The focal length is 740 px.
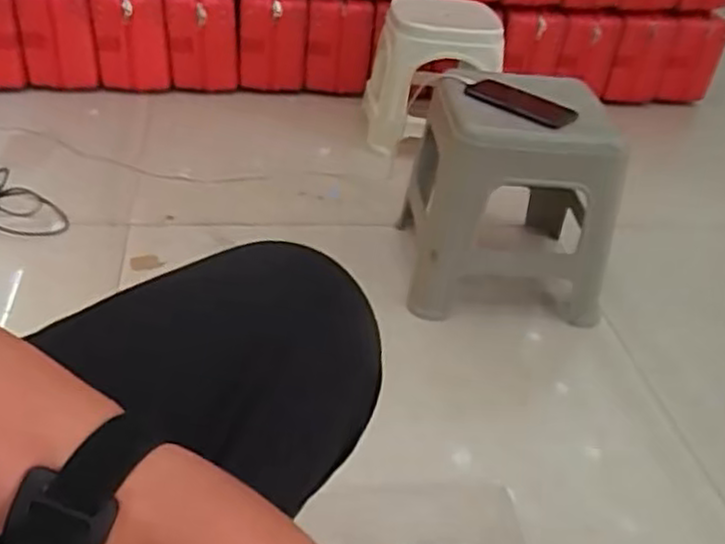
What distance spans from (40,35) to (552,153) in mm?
1181

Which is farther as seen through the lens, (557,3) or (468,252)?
(557,3)

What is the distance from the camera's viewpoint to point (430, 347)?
1126mm

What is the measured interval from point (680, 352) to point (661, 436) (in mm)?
178

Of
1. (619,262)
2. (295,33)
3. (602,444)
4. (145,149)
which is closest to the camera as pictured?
(602,444)

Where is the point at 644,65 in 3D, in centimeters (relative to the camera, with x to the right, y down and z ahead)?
(69.7, -51.0, 182.1)

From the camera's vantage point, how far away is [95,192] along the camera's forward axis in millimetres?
1414

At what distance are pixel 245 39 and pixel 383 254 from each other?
0.726 metres

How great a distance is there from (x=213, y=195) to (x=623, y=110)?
1.055 meters

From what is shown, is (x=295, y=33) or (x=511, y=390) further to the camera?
(x=295, y=33)

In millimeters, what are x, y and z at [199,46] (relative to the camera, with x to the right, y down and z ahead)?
(-373, -516, 1686)

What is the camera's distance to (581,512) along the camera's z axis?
92.1 centimetres

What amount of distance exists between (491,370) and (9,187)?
3.014ft

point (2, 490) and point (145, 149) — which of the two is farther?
point (145, 149)

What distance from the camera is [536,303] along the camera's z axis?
1.240 metres

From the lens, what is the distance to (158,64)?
5.534 feet

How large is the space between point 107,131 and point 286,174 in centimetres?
40.9

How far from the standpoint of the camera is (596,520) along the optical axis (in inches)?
36.15

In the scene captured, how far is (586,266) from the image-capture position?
1141 mm

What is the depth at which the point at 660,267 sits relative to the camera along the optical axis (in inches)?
51.91

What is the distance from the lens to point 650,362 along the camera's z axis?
1.151 meters

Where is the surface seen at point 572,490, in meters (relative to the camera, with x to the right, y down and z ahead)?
(0.269, 0.280, 0.943)

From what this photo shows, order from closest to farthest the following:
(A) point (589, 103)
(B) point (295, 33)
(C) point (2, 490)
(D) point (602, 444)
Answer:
1. (C) point (2, 490)
2. (D) point (602, 444)
3. (A) point (589, 103)
4. (B) point (295, 33)
